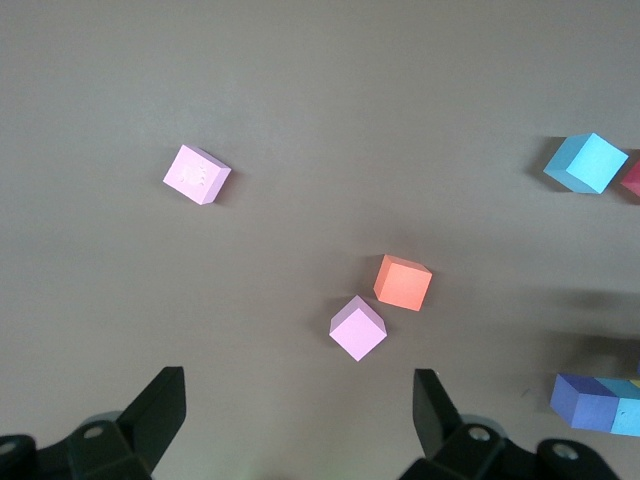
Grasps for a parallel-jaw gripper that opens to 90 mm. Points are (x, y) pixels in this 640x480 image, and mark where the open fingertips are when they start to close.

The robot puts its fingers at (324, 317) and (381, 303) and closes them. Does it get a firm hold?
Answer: No

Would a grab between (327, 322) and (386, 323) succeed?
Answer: Yes

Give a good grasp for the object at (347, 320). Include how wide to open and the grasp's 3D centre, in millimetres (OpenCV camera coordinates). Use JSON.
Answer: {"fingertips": [[328, 332], [385, 319]], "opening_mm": 90, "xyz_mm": [52, 126, 597]}

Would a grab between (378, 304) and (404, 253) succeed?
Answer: Yes

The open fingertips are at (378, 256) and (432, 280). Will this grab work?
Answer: Yes

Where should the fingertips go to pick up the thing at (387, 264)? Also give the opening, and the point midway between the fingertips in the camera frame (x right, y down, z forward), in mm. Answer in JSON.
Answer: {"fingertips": [[395, 251], [399, 308]], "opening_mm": 90, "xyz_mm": [112, 55, 586]}

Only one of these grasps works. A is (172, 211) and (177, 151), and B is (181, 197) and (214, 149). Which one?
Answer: B

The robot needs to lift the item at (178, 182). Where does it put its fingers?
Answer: [[184, 197], [213, 150]]

